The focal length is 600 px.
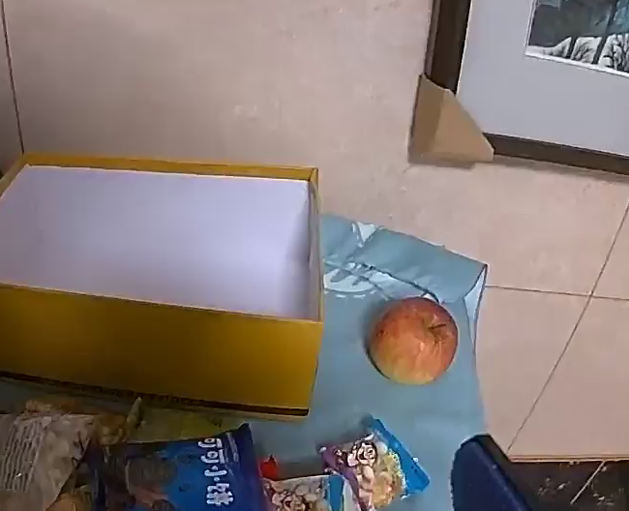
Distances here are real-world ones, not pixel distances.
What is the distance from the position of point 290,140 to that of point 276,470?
0.395 m

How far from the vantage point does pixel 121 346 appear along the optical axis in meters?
0.447

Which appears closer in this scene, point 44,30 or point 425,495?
point 425,495

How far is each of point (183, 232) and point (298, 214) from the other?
0.130 meters

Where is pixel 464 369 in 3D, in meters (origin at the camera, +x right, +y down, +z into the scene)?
(0.152, 0.111, 0.574)

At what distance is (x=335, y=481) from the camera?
41.4 cm

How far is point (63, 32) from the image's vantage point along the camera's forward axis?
1.949 ft

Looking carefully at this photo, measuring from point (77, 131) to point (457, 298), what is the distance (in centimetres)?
48.4

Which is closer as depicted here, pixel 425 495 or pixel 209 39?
pixel 425 495

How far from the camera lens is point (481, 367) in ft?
2.994

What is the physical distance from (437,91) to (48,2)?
43.2 centimetres

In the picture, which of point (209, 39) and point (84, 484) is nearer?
point (84, 484)

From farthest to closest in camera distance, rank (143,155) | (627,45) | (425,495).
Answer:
(143,155), (627,45), (425,495)

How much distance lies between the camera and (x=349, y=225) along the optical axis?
2.349ft

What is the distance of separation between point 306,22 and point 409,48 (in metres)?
0.115

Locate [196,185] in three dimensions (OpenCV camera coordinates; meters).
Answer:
(-0.123, -0.074, 0.616)

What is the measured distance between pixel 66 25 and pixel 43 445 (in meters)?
0.461

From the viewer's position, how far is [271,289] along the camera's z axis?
63.0 centimetres

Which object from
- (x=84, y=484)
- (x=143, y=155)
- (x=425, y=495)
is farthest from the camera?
(x=143, y=155)

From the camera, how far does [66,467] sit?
369 millimetres

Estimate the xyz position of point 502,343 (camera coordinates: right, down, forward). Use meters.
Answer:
(0.293, 0.131, 0.882)

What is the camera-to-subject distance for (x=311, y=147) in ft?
2.267

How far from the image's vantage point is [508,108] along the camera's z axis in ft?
2.038
